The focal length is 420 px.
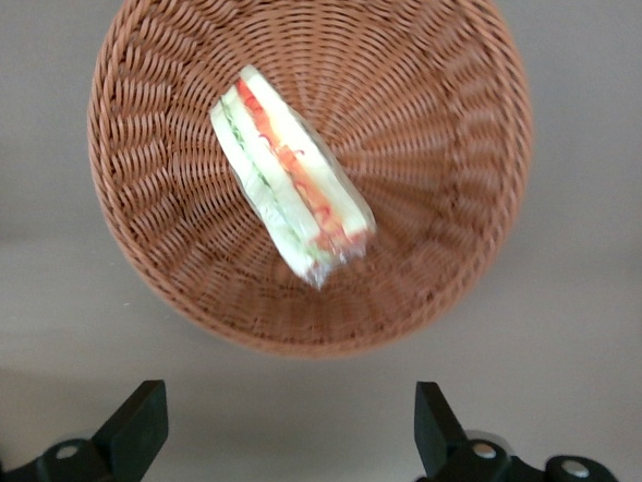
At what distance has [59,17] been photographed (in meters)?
0.307

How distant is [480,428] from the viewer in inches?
15.86

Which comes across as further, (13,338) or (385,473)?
(385,473)

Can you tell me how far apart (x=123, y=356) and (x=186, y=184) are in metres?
0.175

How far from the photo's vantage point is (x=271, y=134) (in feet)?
0.860

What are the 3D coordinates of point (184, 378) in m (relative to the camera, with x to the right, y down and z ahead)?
(-0.126, 0.128, 0.389)

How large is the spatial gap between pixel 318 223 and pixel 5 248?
0.953 ft

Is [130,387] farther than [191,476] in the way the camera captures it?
No

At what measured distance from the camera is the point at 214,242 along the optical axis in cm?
34.1

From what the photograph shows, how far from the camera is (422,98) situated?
12.31 inches

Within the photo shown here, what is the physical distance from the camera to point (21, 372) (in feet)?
1.270

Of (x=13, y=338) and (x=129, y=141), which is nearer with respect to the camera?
(x=129, y=141)

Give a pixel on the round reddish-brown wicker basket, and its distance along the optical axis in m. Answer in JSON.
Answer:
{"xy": [432, 148], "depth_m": 0.320}

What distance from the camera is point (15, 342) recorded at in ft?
1.243

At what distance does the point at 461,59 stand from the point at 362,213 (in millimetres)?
138

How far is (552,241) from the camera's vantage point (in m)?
0.352

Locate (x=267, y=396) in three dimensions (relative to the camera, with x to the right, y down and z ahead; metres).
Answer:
(-0.050, 0.146, 0.394)

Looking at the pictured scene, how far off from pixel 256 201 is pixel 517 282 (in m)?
0.241
